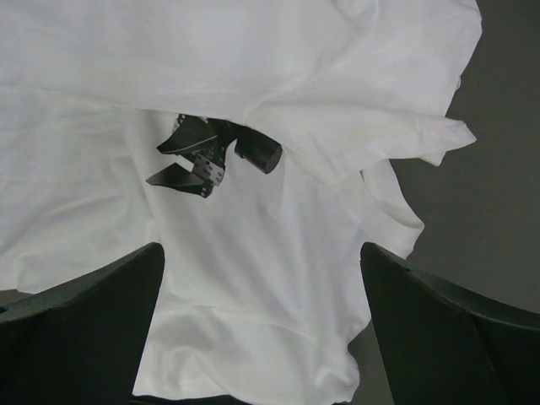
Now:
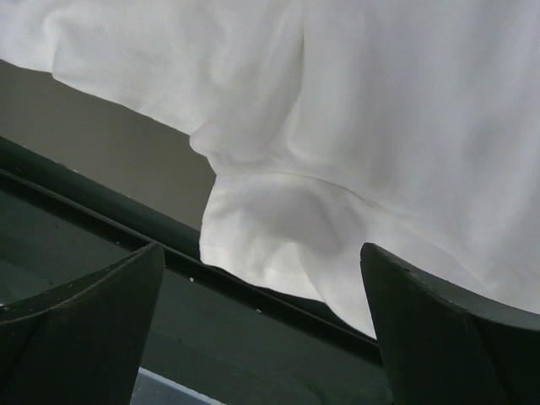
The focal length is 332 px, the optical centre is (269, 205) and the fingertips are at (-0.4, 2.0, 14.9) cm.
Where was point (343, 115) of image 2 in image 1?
[194, 267]
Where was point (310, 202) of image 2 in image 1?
[192, 322]
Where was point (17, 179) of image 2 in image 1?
out of view
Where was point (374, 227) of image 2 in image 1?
[233, 324]
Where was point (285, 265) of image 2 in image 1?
[191, 373]
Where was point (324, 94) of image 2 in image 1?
[180, 260]
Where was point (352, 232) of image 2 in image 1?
[221, 332]
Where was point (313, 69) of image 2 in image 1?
[170, 249]
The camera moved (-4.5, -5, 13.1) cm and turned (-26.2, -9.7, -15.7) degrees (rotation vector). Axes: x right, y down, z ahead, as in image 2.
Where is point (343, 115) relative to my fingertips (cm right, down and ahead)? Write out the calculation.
Match in image 1: (194, 267)
Lens distortion: small
With the camera's turn undone = (194, 267) rotated by (26.2, 9.7, 15.7) degrees = (258, 99)
Disparity in x = 258 - 343 = -85 px
Pixels from centre = 258 - 269 = -11 px
Depth = (focal length * move right - pixels from centre * move ahead) / disparity = (332 * (-4.5) - (-11) * 13.1) / (-85) = (-1494 - (-144.1)) / (-85) = -1349.9 / (-85) = 15.9 cm
Right of the camera = (x - centre x) * depth / focal length = (343 - 269) * 15.9 / 332 = 3.5 cm
Down from the camera = (y - centre y) * depth / focal length = (115 - 205) * 15.9 / 332 = -4.3 cm
Offset = (right, down, depth) - fingertips = (3.5, -4.3, 15.9) - (-0.4, 2.0, 14.9) = (3.9, -6.3, 1.0) cm
Would closing now pinch that exact spot? no
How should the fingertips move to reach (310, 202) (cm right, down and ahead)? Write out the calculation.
Match in image 1: (192, 322)
Lens distortion: small
With the camera's turn undone = (192, 322) rotated by (26.2, 9.7, 15.7) degrees = (245, 150)
Disparity in x = 245 - 310 = -65 px
Pixels from centre = 245 - 269 = -24 px
Depth = (focal length * move right - pixels from centre * move ahead) / disparity = (332 * (-4.5) - (-24) * 13.1) / (-65) = (-1494 - (-314.4)) / (-65) = -1179.6 / (-65) = 18.1 cm
Right of the camera = (x - centre x) * depth / focal length = (310 - 269) * 18.1 / 332 = 2.2 cm
Down from the camera = (y - centre y) * depth / focal length = (202 - 205) * 18.1 / 332 = -0.2 cm
Offset = (right, down, depth) - fingertips = (2.2, -0.2, 18.1) - (-0.4, 2.0, 14.9) = (2.6, -2.2, 3.2) cm
Would closing now pinch that exact spot? no
